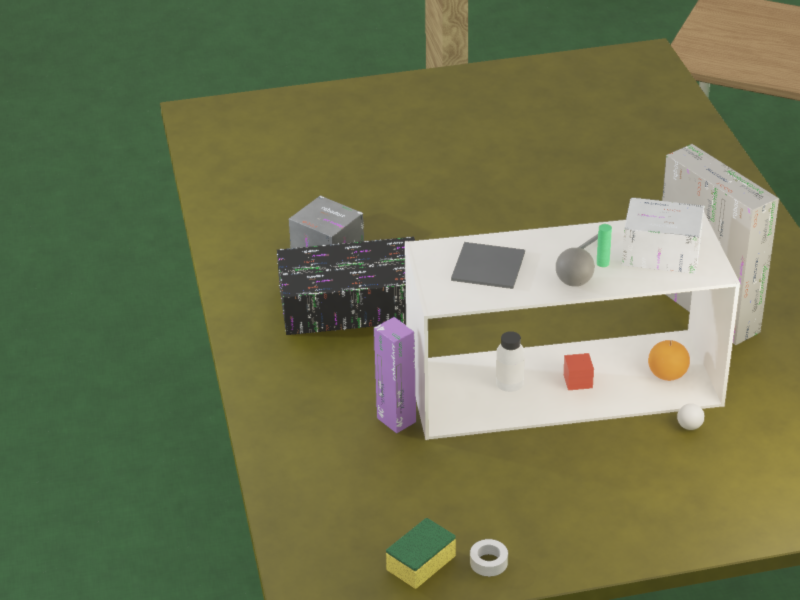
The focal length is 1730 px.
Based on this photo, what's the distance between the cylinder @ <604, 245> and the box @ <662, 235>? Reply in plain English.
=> It's about 0.09m.
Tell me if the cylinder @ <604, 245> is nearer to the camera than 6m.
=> yes
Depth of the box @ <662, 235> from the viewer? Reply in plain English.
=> 2.50m from the camera.
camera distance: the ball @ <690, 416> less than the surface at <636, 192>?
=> yes
